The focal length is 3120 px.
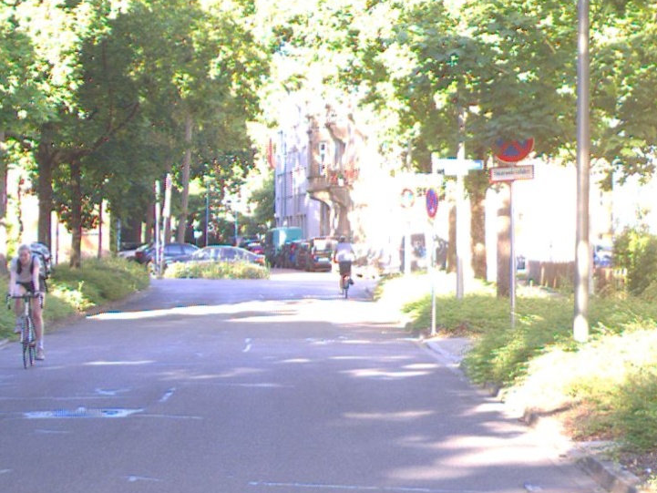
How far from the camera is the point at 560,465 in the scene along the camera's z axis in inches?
874

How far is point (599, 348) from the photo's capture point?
30.5 meters

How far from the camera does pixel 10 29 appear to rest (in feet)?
179

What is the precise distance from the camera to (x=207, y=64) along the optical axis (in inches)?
2930

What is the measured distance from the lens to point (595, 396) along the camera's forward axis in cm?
2789

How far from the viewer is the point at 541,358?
3185 centimetres

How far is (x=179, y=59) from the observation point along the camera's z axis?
74.2 meters

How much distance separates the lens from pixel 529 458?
890 inches
